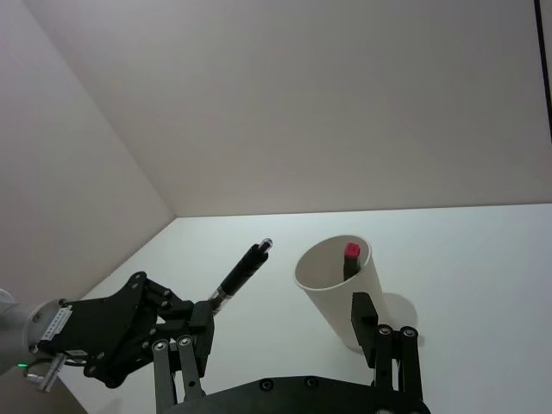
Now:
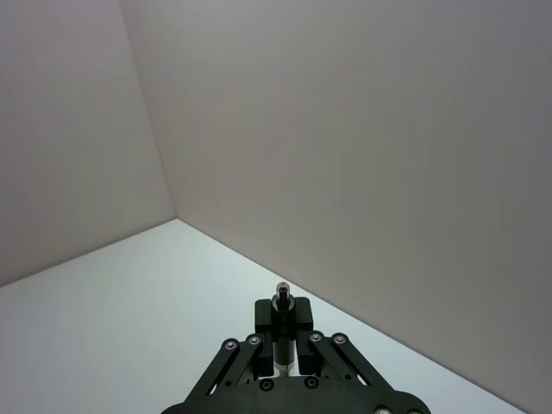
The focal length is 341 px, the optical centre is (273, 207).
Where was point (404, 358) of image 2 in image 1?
[391, 218]
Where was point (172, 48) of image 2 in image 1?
[121, 69]
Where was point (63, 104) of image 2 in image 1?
[47, 152]
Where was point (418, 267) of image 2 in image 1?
[372, 144]
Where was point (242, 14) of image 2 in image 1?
[170, 14]
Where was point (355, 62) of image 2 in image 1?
[267, 12]
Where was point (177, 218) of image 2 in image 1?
[177, 217]
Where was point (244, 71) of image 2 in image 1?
[188, 59]
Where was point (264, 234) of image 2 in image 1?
[254, 187]
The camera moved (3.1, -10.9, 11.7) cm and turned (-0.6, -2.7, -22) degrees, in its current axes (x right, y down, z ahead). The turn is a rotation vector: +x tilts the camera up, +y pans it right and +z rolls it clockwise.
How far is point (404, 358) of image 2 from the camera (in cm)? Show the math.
Match in image 1: (391, 218)
Lens distortion: small
Without the rotation = (391, 218) rotated by (0.6, 2.7, 22) degrees = (396, 262)
Parallax in y = 262 - 358 = -96 px
Pixels from centre = 262 - 207 = 55 px
Depth = (focal length * move down - pixels from centre * move ahead) / parallax = (341 * (-10.9) - 55 * 11.7) / (-96) = (-3716.9 - 643.5) / (-96) = -4360.4 / (-96) = 45.4 cm
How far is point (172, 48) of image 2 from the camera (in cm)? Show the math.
Match in image 1: (121, 69)
Lens distortion: small
Without the rotation = (121, 69) rotated by (0.6, 2.7, 22) degrees = (201, 24)
Parallax in x = 201 - 172 = 29 px
Pixels from centre = 201 - 273 = -72 px
Depth = (focal length * move right - pixels from centre * move ahead) / parallax = (341 * 3.1 - (-72) * 11.7) / 29 = (1057.1 - (-842.4)) / 29 = 1899.5 / 29 = 65.5 cm
